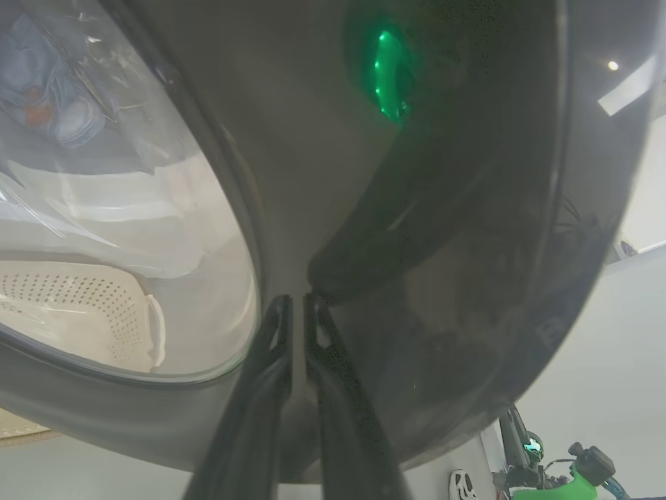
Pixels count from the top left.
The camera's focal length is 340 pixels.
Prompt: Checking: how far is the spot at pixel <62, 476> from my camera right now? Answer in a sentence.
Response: As far as I can tell, the spot at pixel <62, 476> is 44.8 cm from the camera.

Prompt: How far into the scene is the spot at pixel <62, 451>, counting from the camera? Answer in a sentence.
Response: From the lens, the spot at pixel <62, 451> is about 46.2 cm away.

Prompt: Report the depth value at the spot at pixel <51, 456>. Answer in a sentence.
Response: The distance from the camera to the spot at pixel <51, 456> comes out to 44.9 cm.

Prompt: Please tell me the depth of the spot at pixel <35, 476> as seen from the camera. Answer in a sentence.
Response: Relative to the camera, the spot at pixel <35, 476> sits at a depth of 42.4 cm.

